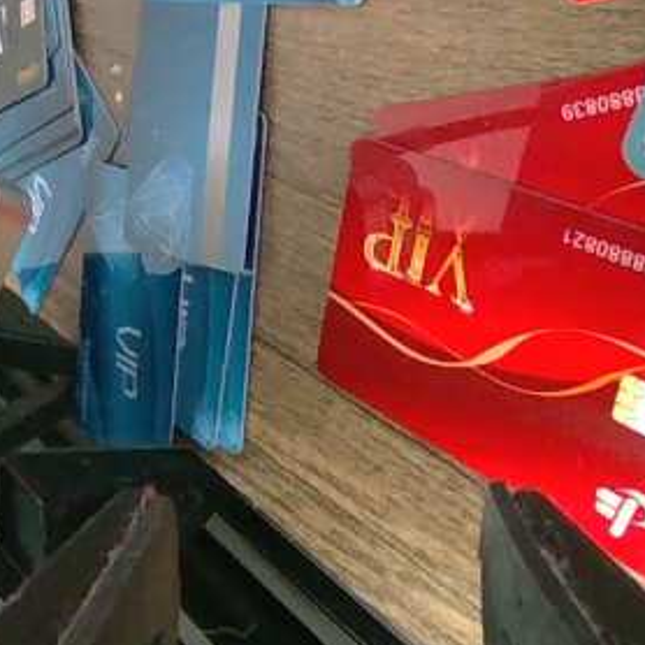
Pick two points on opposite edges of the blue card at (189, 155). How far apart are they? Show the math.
True span ≈ 6.7 cm
Endpoints: (180, 261), (203, 2)
Apparent span = √((203 − 180)² + (261 − 2)²) = 260 px
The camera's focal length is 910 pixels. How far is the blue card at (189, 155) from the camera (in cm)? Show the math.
Depth = focal length × true span ÷ apparent span = 910 × 6.7 ÷ 260 = 23.4 cm
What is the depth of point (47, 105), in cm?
29.0
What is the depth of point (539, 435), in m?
0.16
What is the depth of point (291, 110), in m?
0.21
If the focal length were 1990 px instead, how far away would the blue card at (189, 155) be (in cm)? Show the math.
Depth = focal length × true span ÷ apparent span = 1990 × 6.7 ÷ 260 = 51.3 cm
